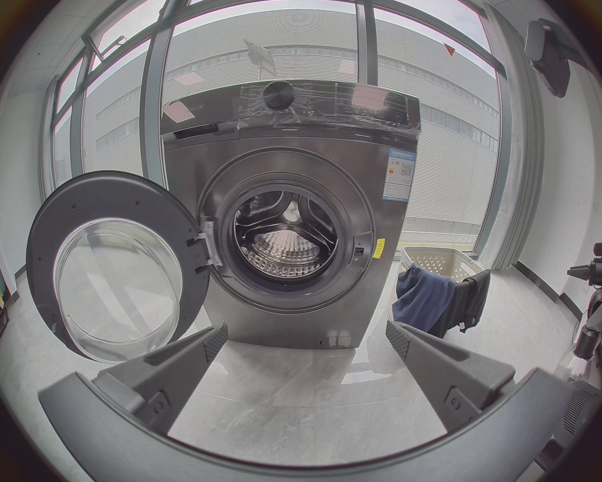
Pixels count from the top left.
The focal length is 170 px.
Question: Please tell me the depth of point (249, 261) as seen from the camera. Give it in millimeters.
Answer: Somewhere near 527 mm.

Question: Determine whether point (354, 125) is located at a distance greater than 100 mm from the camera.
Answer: yes

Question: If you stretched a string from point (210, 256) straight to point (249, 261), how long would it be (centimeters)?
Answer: About 13.0 cm apart.

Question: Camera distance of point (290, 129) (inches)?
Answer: About 11.3 in from the camera.

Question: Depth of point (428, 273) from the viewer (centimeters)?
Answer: The camera is 48.4 cm from point (428, 273).

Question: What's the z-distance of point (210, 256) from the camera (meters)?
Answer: Close to 0.435 m.

